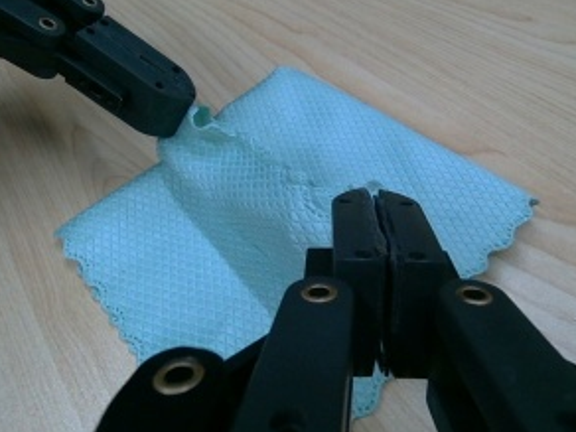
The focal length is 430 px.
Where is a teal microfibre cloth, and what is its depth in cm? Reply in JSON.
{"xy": [188, 247], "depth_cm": 15.9}
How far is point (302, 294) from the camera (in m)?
0.07
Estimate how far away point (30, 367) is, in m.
0.14
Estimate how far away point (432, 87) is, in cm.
20.7
